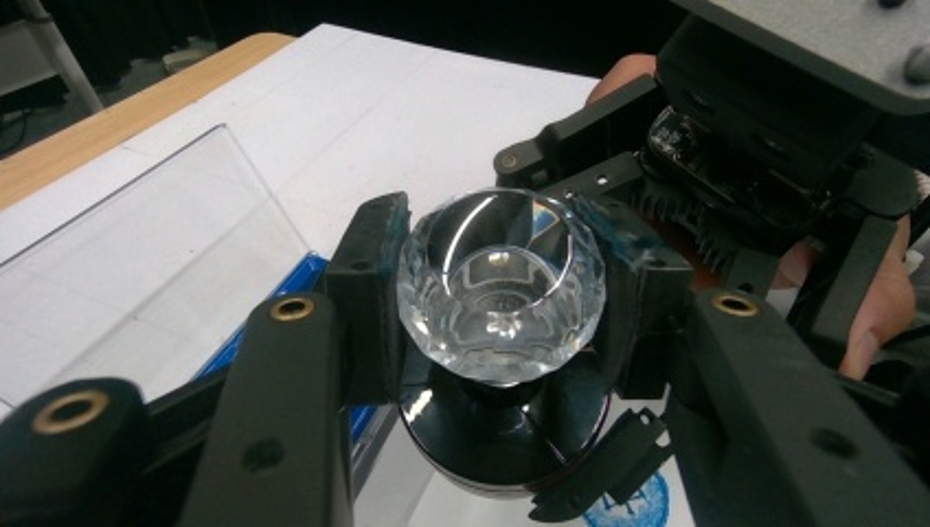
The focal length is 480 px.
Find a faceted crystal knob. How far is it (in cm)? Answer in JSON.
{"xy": [501, 293], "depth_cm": 8.5}
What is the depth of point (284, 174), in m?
0.35
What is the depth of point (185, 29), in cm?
193.0
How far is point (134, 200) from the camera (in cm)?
19.9
